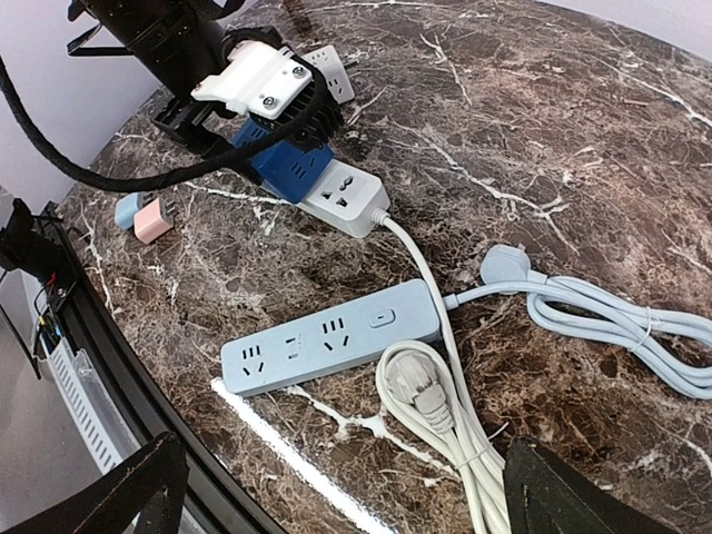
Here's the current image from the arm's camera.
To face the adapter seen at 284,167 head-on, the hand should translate 2 in left and 1 in up.
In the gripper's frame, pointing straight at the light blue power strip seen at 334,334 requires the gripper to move down.
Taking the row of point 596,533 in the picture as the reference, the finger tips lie above it.
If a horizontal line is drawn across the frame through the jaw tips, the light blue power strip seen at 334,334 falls above it.
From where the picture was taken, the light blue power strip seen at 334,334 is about 11 in away.
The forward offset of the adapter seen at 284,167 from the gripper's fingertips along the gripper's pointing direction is 9 in.
